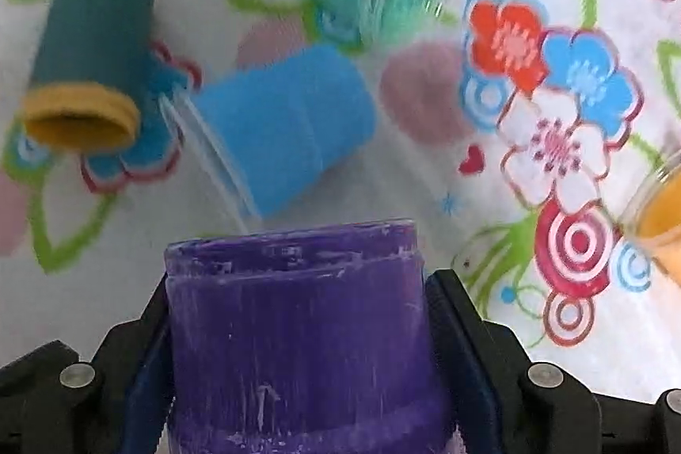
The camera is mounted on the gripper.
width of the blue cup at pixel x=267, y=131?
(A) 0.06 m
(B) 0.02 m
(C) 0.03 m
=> (A) 0.06 m
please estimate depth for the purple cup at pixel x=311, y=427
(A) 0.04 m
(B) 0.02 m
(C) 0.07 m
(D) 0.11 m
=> (C) 0.07 m
